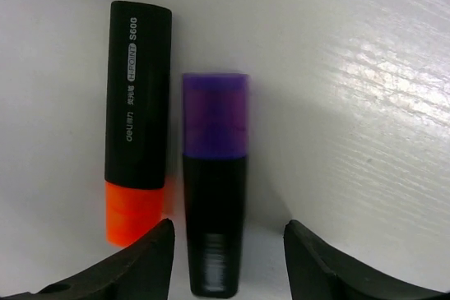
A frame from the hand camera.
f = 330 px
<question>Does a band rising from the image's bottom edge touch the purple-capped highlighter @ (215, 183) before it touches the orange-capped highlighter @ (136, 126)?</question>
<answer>yes</answer>
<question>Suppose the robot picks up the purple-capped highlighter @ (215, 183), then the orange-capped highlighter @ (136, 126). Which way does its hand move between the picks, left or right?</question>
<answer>left</answer>
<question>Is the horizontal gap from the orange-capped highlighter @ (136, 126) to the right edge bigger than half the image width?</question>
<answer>yes</answer>
